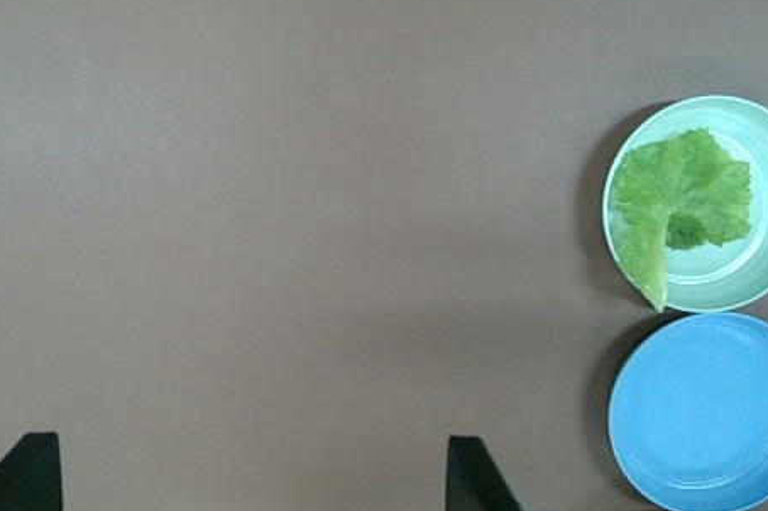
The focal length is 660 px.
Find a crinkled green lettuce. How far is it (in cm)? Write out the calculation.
Position in the image: (679, 193)
Endpoints: (618, 253), (728, 156)
Apparent size = sqrt((728 - 618)^2 + (253 - 156)^2) = 147 px
Real size: about 13.8 cm
Distance = focal length * real size / apparent size = 660 * 13.8 / 147 = 62.0 cm
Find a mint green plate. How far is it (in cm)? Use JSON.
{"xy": [713, 278], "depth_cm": 61.5}
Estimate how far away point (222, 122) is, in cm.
60.8
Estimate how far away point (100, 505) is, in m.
0.638
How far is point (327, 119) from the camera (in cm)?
60.9
